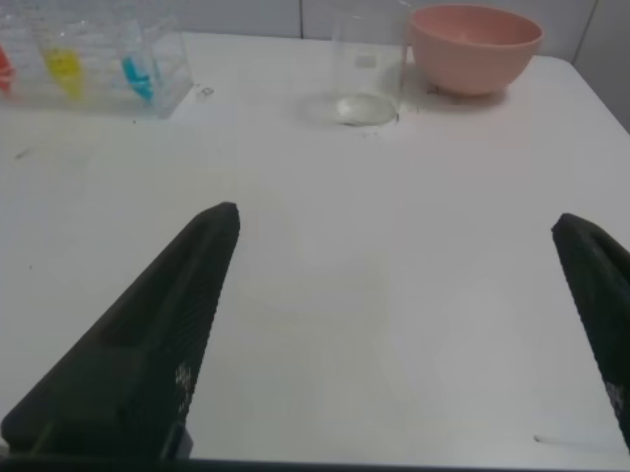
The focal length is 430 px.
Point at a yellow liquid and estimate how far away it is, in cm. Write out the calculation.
Location: (62, 58)
Opposite edges: (58, 49), (74, 99)
Apparent size = √((74 - 58)² + (99 - 49)²) = 52 px
True size ≈ 4.9 cm
Depth = focal length × true size / apparent size = 430 × 4.9 / 52 = 40.5 cm
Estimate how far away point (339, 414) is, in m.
0.220
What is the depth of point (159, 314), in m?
0.082
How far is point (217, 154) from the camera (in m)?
0.389
